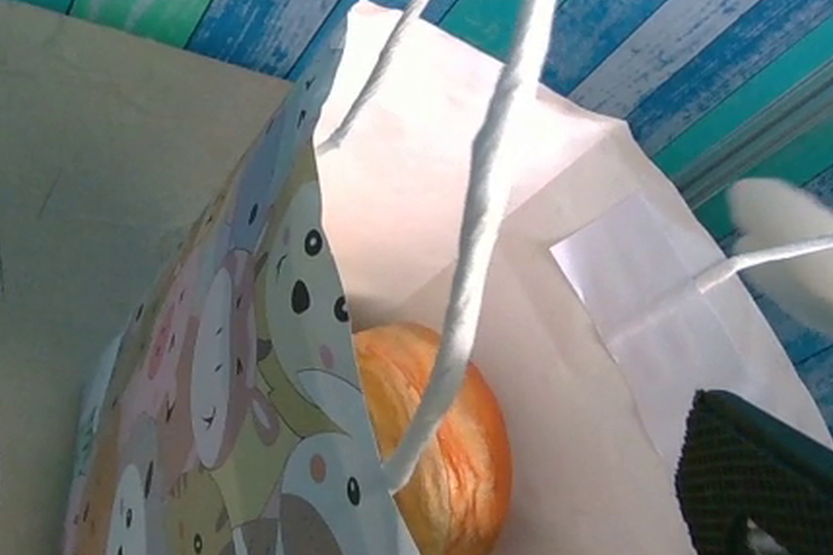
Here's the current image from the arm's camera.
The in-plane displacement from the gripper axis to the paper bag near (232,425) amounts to 2.4 centimeters to the left and 5.7 centimeters down.
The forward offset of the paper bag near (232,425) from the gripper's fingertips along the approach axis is 5.8 centimeters.
